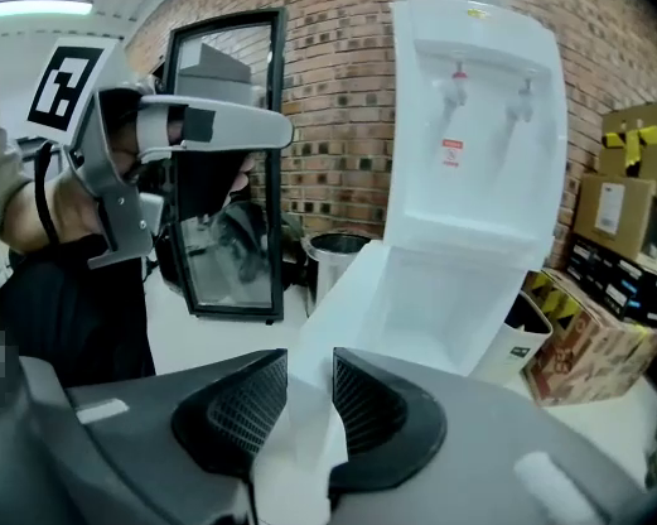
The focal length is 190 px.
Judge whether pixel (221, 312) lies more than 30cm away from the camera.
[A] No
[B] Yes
B
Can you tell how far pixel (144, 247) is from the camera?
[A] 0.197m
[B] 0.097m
B
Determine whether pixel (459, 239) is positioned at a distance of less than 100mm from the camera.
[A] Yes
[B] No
B
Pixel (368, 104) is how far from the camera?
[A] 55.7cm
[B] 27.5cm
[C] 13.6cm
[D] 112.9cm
A
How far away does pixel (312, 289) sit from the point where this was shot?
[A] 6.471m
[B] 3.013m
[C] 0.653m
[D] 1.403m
C
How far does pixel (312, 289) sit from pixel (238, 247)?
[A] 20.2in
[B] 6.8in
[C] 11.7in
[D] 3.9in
C
